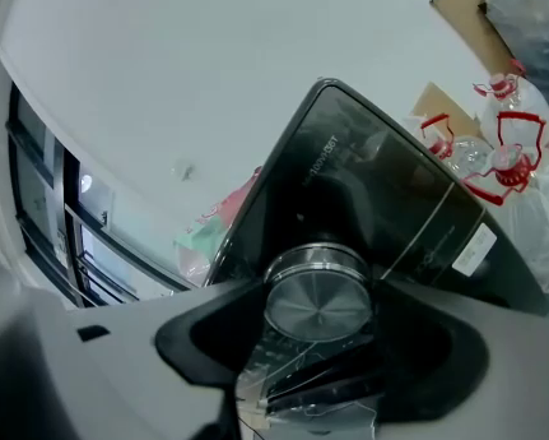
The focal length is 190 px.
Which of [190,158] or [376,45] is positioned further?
[190,158]

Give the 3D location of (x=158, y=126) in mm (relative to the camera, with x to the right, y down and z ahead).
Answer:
(-584, -423, 829)

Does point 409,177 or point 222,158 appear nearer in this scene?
point 409,177

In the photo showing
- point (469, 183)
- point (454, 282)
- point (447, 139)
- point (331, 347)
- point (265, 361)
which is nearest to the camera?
point (454, 282)

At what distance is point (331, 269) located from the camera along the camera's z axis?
0.288 feet

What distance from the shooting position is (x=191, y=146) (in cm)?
85.5

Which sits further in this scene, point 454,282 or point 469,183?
point 469,183

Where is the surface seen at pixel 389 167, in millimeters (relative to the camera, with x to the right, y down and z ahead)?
(55, -25, 79)

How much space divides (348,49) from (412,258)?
2.812ft

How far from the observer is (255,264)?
0.114 metres

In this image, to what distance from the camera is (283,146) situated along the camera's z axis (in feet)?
0.278

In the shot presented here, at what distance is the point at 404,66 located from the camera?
1.725ft

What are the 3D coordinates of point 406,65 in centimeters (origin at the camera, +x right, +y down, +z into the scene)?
(53.9, -65.0, 52.0)

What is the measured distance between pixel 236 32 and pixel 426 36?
840 mm

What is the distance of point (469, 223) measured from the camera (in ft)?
0.269

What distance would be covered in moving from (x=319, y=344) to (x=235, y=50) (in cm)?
94.0

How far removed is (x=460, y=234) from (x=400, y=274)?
4.7cm

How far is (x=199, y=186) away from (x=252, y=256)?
0.942m

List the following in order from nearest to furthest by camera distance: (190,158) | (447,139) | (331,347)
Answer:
1. (331,347)
2. (447,139)
3. (190,158)

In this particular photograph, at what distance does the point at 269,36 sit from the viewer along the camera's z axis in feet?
1.861

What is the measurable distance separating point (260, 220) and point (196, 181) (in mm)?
947

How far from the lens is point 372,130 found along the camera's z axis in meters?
0.074

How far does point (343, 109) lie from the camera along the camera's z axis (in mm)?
73
